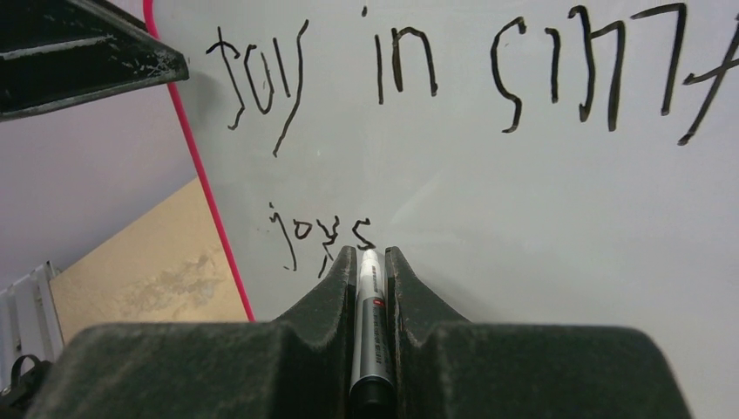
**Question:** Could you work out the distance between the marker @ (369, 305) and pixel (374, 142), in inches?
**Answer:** About 4 inches apart.

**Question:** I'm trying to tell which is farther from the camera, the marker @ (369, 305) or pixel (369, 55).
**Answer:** Pixel (369, 55), it's more distant.

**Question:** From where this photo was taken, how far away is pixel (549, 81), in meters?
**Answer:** I'd say 0.15 meters.

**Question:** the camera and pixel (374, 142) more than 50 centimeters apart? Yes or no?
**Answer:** No

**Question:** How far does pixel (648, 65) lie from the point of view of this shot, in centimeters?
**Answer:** It's about 14 centimeters away.

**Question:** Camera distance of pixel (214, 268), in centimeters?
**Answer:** Pixel (214, 268) sits about 44 centimeters away.

